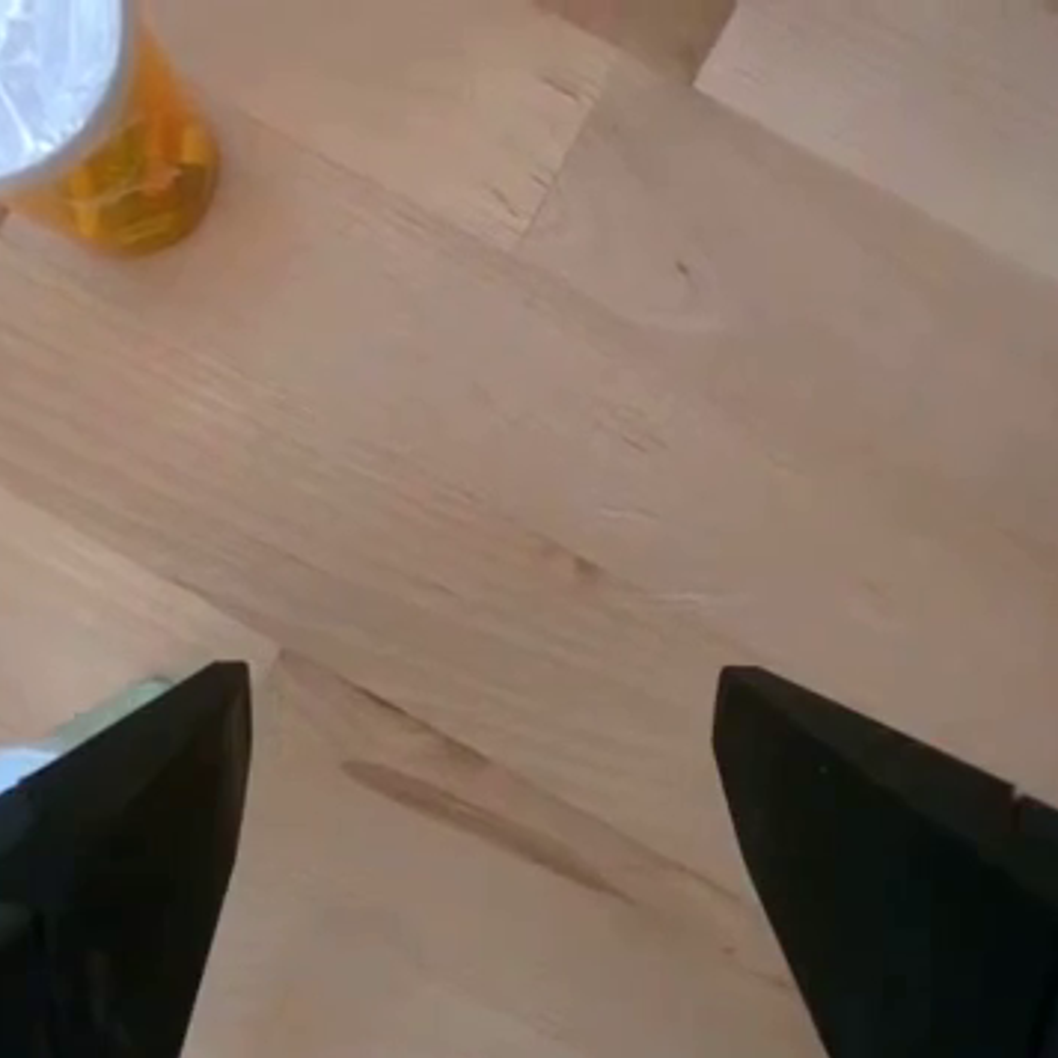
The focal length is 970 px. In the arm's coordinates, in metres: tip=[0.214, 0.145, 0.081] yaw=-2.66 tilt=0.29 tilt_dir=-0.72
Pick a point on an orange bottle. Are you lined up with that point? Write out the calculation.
Orange bottle: at (13, 99)
Going straight down, the gripper lands at: (502, 585)
Gap right in the image ≈ -0.069 m
Gap up in the image ≈ 0.078 m
Image right, in the arm's axes = (cos(yaw), sin(yaw)) = (cos(-2.66), sin(-2.66)) = (-0.886, -0.463)
Image up, in the arm's axes = (-sin(yaw), cos(yaw)) = (0.463, -0.886)
Move = gap right · image right + gap up · image up = -0.069 · (-0.886, -0.463) + 0.078 · (0.463, -0.886) = (0.097, -0.037) m
New position = tip + move = (0.214, 0.145) + (0.097, -0.037) = (0.311, 0.108) m
Length of the move = √(0.097² + (-0.037)²) = 0.104 m
Lined up (within 0.02 m)? 0.104 ≥ 0.02, so no
